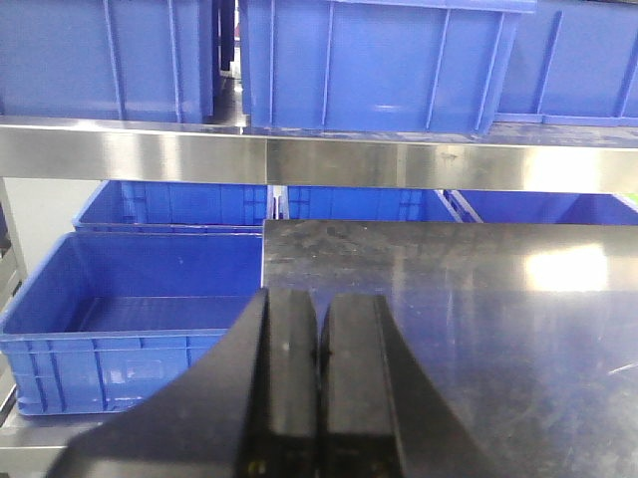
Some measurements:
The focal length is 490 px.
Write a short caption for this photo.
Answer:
A gripper's dark fingers reach towards a metal workstation with plastic bins on and below a raised shelf.
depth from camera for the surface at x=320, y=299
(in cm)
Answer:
About 46.2 cm.
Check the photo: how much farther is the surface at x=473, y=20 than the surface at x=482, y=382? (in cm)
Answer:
About 19.4 cm.
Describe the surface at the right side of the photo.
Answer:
It is a shiny, reflective metal surface with a bright glare on it.
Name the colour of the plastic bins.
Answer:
The bins are blue.
